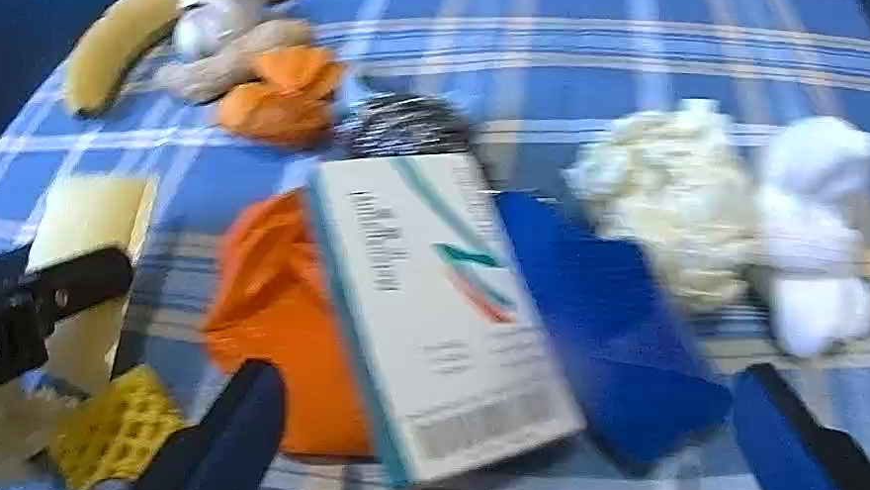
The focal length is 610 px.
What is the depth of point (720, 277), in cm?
17.6
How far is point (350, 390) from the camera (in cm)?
16.3
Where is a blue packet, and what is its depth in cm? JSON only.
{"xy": [617, 326], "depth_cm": 15.0}
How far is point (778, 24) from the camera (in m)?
0.314
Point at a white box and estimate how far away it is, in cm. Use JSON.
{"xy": [436, 308], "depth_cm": 15.2}
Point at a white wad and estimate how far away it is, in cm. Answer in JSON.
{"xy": [812, 237], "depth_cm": 17.4}
